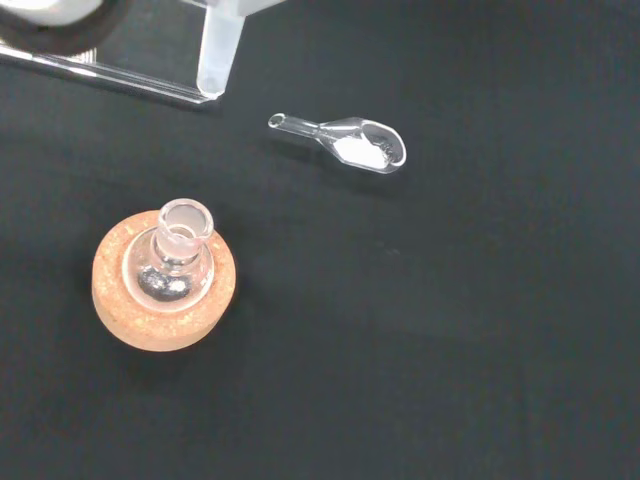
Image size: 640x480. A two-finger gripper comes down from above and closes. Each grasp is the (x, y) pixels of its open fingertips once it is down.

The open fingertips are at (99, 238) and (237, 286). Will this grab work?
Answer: Yes

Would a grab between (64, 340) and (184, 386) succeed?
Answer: No

